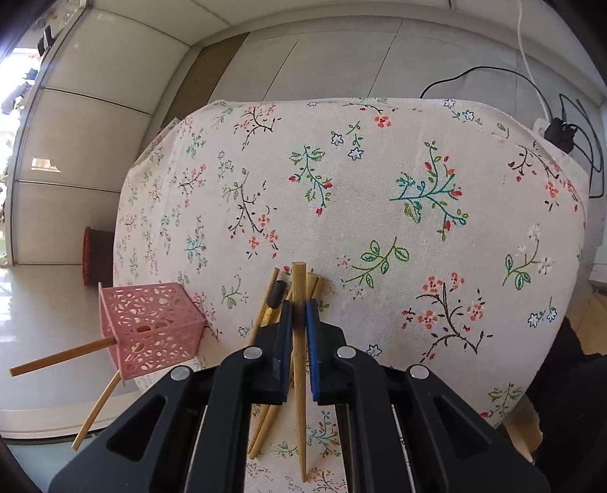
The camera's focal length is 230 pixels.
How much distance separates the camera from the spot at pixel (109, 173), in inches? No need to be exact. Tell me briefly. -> Measured from the camera, the spot at pixel (109, 173) is 30 in away.
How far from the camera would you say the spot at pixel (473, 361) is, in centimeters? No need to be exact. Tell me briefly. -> From the viewpoint of this photo, the spot at pixel (473, 361) is 10 cm away.
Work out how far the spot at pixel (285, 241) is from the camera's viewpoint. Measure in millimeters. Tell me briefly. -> Seen from the camera, the spot at pixel (285, 241) lies at a depth of 170 mm.
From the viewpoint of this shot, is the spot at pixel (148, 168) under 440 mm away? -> yep
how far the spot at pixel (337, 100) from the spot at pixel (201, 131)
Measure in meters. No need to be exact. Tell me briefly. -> From the spot at pixel (337, 100) to the spot at pixel (201, 131) it is 0.17 m.
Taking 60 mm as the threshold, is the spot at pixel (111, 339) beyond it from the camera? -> yep
